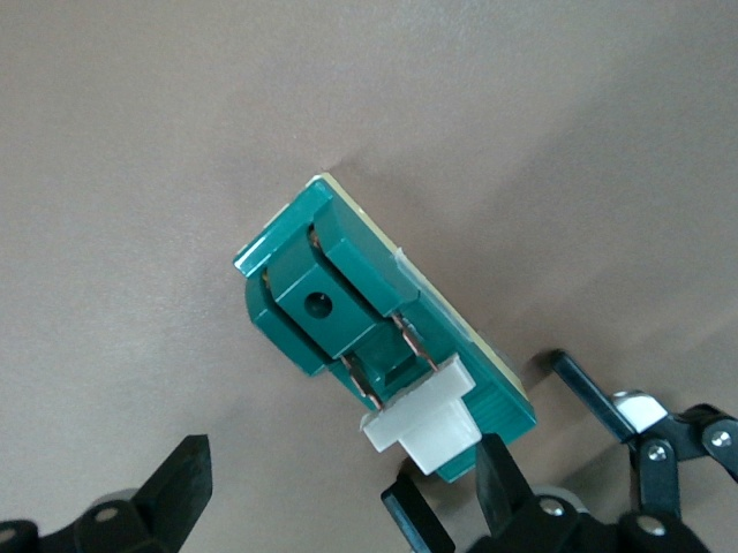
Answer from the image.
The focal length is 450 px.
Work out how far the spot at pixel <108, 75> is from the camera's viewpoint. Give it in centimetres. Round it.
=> 16 centimetres
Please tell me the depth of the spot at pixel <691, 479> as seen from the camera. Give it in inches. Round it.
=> 8 inches
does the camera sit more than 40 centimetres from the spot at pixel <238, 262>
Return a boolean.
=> false
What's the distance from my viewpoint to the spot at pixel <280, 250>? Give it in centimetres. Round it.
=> 15 centimetres
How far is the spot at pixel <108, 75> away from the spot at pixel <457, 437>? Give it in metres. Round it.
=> 0.18 metres
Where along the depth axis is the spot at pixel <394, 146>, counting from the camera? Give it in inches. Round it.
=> 7 inches
